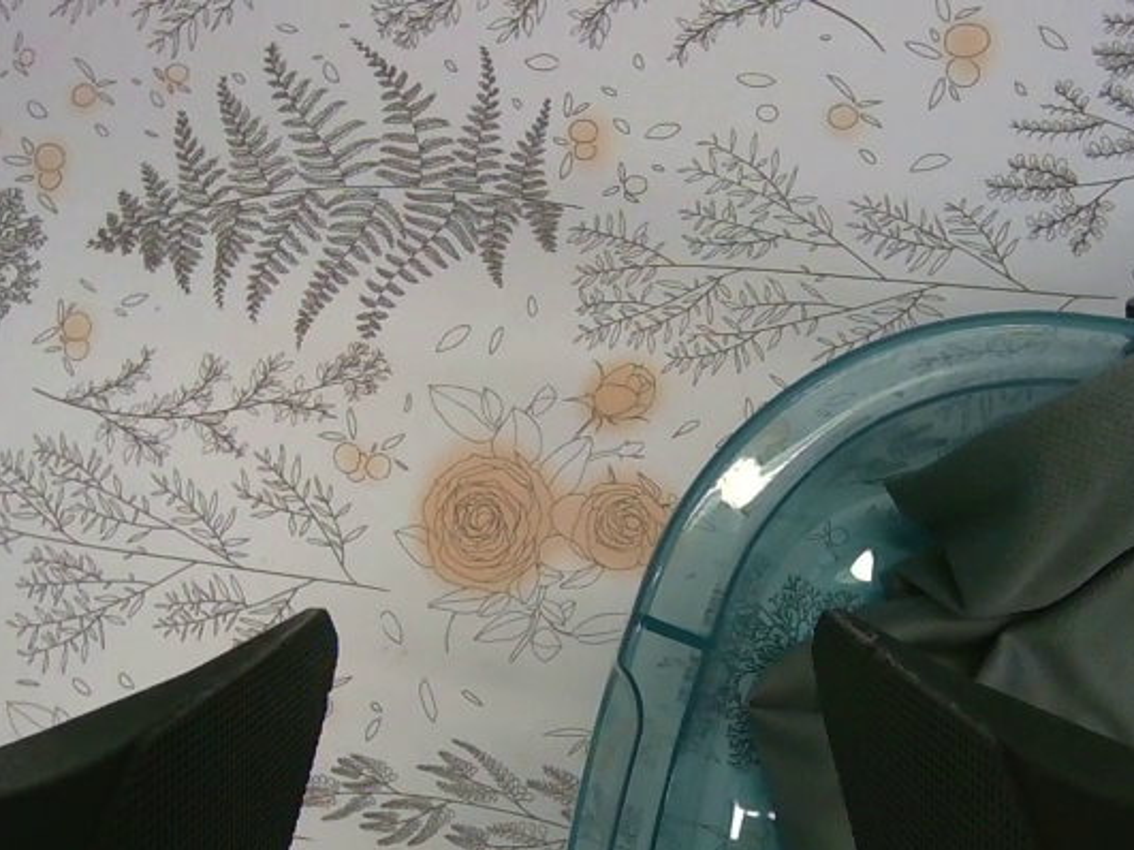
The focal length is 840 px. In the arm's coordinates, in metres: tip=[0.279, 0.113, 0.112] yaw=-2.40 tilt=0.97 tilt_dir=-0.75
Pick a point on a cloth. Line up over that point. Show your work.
Cloth: pixel (1088, 581)
Where the gripper would land: (618, 619)
Offset right in the image ≈ 0.113 m
Offset up in the image ≈ 0.009 m
Image right, in the arm's axes = (cos(yaw), sin(yaw)) = (cos(-2.40), sin(-2.40)) = (-0.737, -0.675)
Image up, in the arm's axes = (-sin(yaw), cos(yaw)) = (0.675, -0.737)
Move = offset right · image right + offset up · image up = 0.113 · (-0.737, -0.675) + 0.009 · (0.675, -0.737) = (-0.077, -0.083) m
New position = tip + move = (0.279, 0.113) + (-0.077, -0.083) = (0.202, 0.030) m
Distance to move = √((-0.077)² + (-0.083)²) = 0.113 m
Lined up before the move (within 0.02 m)? 0.113 ≥ 0.02, so no
